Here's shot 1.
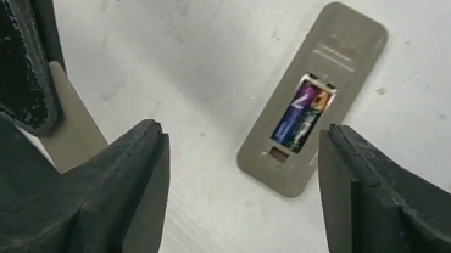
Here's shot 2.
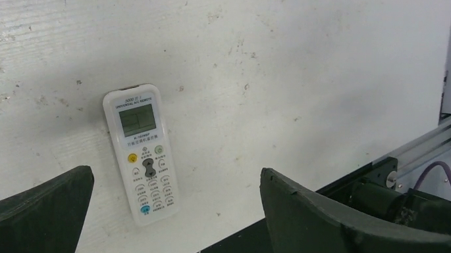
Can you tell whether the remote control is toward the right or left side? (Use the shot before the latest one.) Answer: right
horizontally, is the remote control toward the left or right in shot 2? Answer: left
